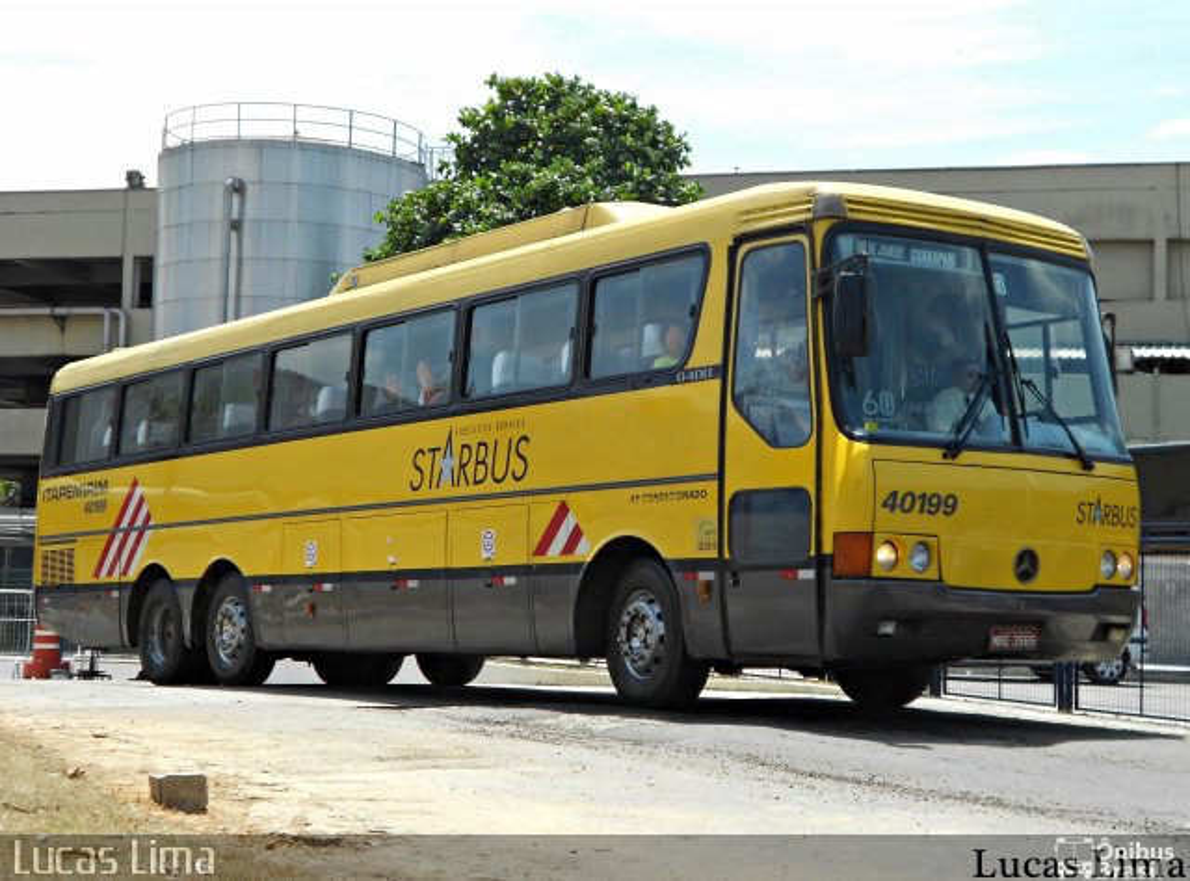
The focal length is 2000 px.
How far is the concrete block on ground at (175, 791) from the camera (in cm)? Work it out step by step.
Edge pixels: (149, 794), (208, 794)
Real size ≈ 27.0 cm
Apparent size = 208 - 149 = 59 px
Depth = focal length · real size / apparent size = 2000 · 27.0 / 59 = 915.3 cm
